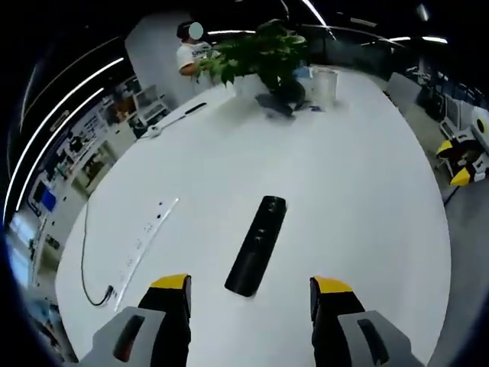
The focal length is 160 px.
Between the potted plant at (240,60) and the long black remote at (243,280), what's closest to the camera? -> The long black remote.
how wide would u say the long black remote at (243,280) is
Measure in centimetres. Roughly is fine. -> Around 4 centimetres.
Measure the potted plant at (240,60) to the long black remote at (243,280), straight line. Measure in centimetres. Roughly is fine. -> Around 54 centimetres.
